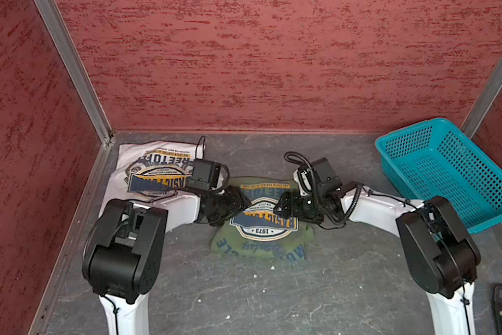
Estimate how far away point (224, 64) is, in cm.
106.9
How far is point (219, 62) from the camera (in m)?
1.058
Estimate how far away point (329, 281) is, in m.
0.922
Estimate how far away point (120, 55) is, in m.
1.051
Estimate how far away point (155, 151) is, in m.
1.131
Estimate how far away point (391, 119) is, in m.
1.233
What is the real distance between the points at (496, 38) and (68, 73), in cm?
118.2
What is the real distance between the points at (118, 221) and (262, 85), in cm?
68.2
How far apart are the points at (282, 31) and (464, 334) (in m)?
0.785
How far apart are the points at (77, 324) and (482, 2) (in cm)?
123.3
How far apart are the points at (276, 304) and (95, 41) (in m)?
0.830
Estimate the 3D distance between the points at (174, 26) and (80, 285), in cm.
68.8
